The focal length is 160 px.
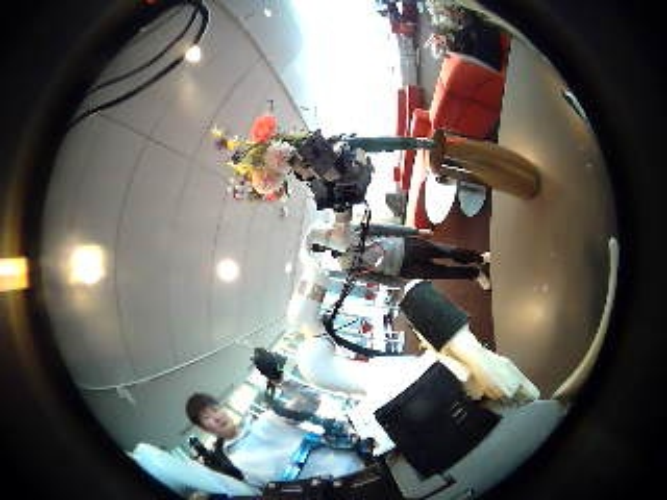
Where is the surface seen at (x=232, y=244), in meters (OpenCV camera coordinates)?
(-1.327, -0.017, 1.977)

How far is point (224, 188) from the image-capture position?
170.5cm

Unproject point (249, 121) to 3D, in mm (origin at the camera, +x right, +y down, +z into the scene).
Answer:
(-1179, -1854, 1792)

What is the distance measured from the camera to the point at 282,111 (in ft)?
7.873

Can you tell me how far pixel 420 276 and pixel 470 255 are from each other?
0.519 metres

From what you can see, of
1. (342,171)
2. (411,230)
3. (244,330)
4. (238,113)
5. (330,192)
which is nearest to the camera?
(342,171)

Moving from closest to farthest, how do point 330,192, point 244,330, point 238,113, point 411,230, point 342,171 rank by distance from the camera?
point 342,171 → point 330,192 → point 411,230 → point 238,113 → point 244,330

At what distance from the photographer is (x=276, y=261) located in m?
3.053

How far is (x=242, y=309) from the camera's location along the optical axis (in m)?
2.259

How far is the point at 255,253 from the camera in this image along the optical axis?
2.459m

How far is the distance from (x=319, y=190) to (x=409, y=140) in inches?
9.51

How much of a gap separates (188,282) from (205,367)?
4.324 ft

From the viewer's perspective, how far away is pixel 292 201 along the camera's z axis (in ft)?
11.042

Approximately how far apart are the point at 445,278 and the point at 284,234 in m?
2.887

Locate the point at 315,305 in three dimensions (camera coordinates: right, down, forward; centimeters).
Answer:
(-3.4, 16.2, 41.4)

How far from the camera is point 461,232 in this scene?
1.635 meters

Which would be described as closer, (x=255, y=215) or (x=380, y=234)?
(x=380, y=234)

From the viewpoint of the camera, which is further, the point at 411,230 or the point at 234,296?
the point at 234,296

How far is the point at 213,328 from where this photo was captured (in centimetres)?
169.8

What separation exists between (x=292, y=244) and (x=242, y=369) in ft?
9.302

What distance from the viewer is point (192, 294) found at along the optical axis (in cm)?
141.7

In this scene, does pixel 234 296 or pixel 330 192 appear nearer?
pixel 330 192

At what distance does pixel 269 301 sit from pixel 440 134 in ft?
11.089
